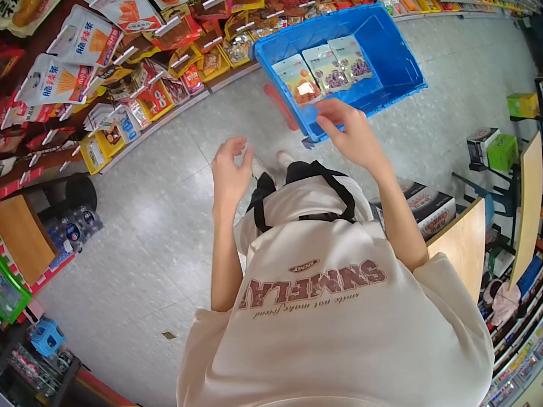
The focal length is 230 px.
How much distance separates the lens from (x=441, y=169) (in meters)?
1.519

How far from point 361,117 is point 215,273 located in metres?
0.392

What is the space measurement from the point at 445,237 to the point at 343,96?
0.845 m

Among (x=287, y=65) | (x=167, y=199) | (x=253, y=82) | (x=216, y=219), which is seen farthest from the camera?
(x=167, y=199)

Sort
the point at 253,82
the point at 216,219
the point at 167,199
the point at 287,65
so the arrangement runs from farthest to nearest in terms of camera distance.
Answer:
the point at 167,199 > the point at 253,82 > the point at 287,65 > the point at 216,219

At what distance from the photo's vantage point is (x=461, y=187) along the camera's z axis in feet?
5.337

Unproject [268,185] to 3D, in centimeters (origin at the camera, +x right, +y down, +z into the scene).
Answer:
(-1.5, -10.0, 129.4)

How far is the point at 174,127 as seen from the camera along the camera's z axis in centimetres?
132.2

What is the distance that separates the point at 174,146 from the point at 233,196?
3.783ft

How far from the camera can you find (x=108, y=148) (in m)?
1.103

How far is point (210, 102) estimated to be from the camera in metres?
1.288

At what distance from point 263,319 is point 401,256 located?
0.268 meters

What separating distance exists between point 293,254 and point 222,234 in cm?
15.6

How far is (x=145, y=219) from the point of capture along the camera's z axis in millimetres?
1464

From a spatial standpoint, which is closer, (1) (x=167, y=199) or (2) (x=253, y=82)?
(2) (x=253, y=82)

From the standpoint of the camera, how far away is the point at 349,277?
244mm

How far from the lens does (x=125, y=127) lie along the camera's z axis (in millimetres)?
1079

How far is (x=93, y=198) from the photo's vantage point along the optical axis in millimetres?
1367

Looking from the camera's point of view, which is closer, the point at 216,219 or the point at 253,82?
the point at 216,219

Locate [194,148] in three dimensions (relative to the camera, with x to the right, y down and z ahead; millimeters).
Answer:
(-489, -355, 1377)

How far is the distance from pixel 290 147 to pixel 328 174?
2.779 ft

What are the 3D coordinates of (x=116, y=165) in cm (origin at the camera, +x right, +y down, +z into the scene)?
(-108.9, -27.3, 132.7)
